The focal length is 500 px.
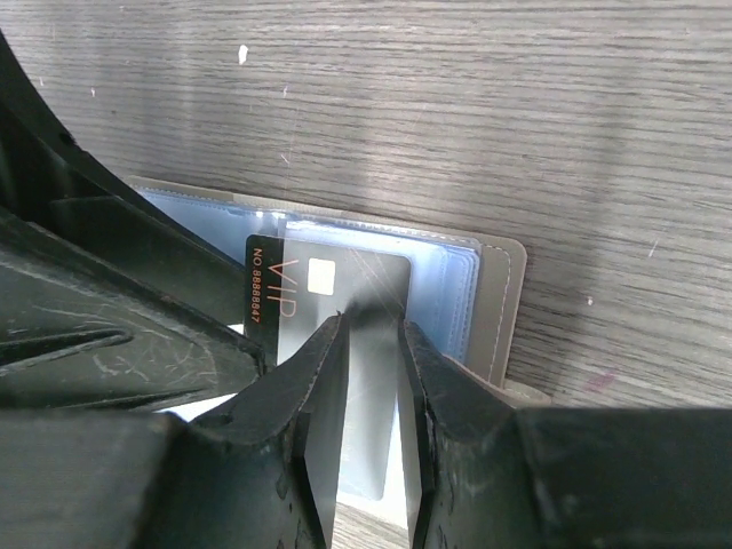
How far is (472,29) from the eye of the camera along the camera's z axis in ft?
0.427

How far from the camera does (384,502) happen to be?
17.2cm

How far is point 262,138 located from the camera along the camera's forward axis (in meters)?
0.169

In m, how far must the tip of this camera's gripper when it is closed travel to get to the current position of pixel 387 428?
0.036

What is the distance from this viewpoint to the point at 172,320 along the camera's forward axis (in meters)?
0.121

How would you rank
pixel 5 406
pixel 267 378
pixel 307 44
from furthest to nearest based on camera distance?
pixel 307 44
pixel 5 406
pixel 267 378

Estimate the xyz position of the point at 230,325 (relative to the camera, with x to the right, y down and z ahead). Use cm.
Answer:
(-4.6, 1.7, 17.0)

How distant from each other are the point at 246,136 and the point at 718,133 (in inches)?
5.41

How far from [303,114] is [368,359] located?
0.267ft

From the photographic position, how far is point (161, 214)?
0.533 ft

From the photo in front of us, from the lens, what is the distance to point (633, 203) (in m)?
0.120

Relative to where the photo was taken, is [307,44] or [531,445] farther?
[307,44]

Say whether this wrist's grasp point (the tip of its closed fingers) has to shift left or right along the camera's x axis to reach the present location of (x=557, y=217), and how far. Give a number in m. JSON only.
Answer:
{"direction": "right", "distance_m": 0.050}

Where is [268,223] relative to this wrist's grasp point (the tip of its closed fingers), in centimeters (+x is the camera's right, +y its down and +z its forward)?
(-3.3, -3.5, 1.8)

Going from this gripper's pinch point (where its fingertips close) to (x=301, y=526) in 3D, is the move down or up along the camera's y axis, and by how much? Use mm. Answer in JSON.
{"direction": "down", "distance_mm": 22}

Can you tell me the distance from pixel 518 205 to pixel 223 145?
0.106 meters

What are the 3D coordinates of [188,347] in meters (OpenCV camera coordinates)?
(-0.044, 0.018, 0.124)

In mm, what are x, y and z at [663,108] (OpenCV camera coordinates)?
(70, -39, 113)

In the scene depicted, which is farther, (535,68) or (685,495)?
(535,68)

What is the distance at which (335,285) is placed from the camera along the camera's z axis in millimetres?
156

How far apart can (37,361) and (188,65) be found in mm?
115

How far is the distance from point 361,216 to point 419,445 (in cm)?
8.7

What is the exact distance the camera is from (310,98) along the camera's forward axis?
0.157 m

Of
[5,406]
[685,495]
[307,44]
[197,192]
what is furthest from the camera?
[197,192]

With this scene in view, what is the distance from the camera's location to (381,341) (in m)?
0.156

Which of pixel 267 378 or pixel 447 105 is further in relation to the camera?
pixel 447 105

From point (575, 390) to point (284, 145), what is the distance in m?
0.118
